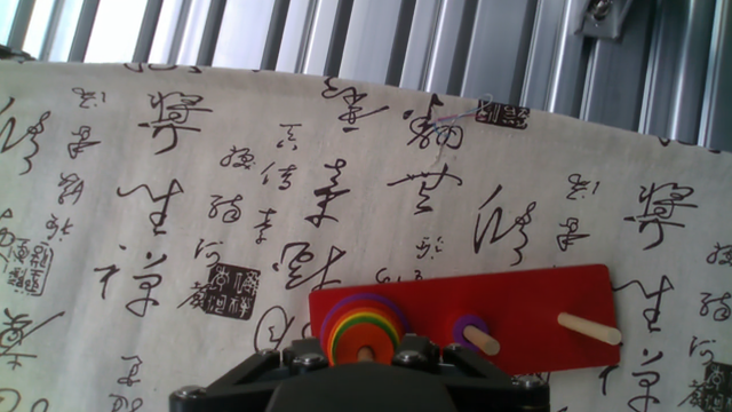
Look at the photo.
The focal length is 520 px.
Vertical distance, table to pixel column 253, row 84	1.6 cm.
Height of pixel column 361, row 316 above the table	3.8 cm.
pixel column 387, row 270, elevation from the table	0.0 cm.
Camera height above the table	31.7 cm.
